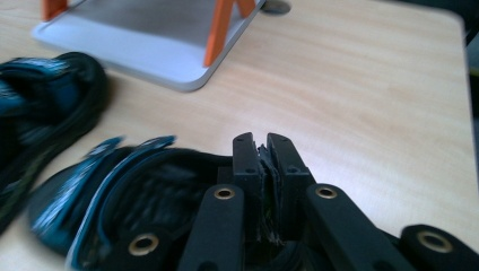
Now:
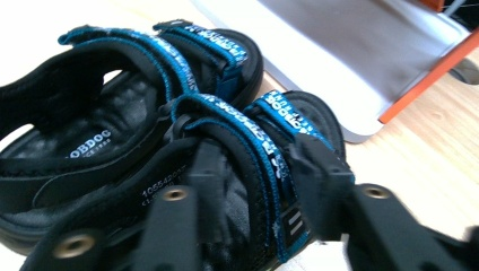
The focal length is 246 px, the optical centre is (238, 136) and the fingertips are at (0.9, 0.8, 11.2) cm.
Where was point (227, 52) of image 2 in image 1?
[41, 67]
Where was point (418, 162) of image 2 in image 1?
[248, 82]
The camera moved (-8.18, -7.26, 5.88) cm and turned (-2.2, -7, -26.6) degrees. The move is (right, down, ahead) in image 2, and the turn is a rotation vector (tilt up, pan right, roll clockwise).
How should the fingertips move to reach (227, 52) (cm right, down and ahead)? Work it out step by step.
Same point in image 1: (41, 67)
Lens distortion: small
Without the rotation = (41, 67) rotated by (2.2, 7, 26.6) degrees = (131, -8)
Parallax in x = 131 − 227 = -96 px
Pixels from centre = 131 − 238 = -107 px
Depth = (focal length × move right − pixels from centre × move ahead) / parallax = (246 × (-8.18) − (-107) × 5.88) / (-96) = (-2012.28 − (-629.16)) / (-96) = -1383.12 / (-96) = 14.4 cm
Right of the camera = (x − centre x) × depth / focal length = (227 − 238) × 14.4 / 246 = -0.6 cm
Down from the camera = (y − centre y) × depth / focal length = (52 − 136) × 14.4 / 246 = -4.9 cm
Offset = (right, down, depth) − fingertips = (-0.6, -4.9, 14.4) − (0.9, 0.8, 11.2) = (-1.5, -5.7, 3.2) cm
If I closed now, would that point be between the fingertips? no
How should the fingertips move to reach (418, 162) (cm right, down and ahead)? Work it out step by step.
Same point in image 1: (248, 82)
Lens distortion: small
Without the rotation = (248, 82) rotated by (2.2, 7, 26.6) degrees = (304, 89)
Parallax in x = 304 − 418 = -114 px
Pixels from centre = 304 − 238 = 66 px
Depth = (focal length × move right − pixels from centre × move ahead) / parallax = (246 × (-8.18) − 66 × 5.88) / (-114) = (-2012.28 − 388.08) / (-114) = -2400.36 / (-114) = 21.1 cm
Right of the camera ≈ 15.6 cm
Down from the camera ≈ 2.2 cm
Offset = (right, down, depth) − fingertips = (15.6, 2.2, 21.1) − (0.9, 0.8, 11.2) = (14.7, 1.4, 9.9) cm
If I closed now, would that point be between the fingertips? no
